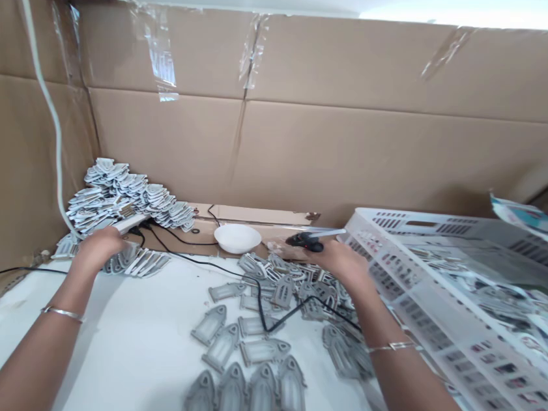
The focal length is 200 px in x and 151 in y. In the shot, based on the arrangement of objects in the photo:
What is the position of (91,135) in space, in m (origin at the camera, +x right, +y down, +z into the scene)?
(-0.424, -0.223, 0.371)

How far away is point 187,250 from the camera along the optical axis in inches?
19.00

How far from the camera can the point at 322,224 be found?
0.729 m

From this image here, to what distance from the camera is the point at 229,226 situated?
1.791 ft

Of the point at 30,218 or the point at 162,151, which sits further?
the point at 162,151

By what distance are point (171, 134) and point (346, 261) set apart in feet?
1.617

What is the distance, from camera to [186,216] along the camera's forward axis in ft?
1.803

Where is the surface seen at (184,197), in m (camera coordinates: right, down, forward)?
(-0.257, -0.029, 0.560)

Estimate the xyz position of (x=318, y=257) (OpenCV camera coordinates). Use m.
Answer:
(0.074, 0.124, 0.428)

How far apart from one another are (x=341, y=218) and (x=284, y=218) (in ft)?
0.545

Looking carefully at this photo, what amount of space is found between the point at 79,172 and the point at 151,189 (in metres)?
0.177

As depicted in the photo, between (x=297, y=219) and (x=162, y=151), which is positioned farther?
(x=297, y=219)

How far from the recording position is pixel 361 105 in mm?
497

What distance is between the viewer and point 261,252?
0.553 meters

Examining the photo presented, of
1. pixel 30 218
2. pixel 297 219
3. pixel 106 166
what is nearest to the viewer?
pixel 30 218

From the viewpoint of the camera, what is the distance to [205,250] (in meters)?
0.505

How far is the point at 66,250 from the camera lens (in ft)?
1.140

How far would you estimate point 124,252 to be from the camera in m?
0.375

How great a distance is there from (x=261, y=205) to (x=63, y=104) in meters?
0.575

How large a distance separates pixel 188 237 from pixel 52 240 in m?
0.313

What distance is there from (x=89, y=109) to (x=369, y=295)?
697 mm

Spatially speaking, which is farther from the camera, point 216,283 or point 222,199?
point 222,199

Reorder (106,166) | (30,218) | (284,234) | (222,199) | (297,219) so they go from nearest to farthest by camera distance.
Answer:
1. (30,218)
2. (106,166)
3. (222,199)
4. (284,234)
5. (297,219)
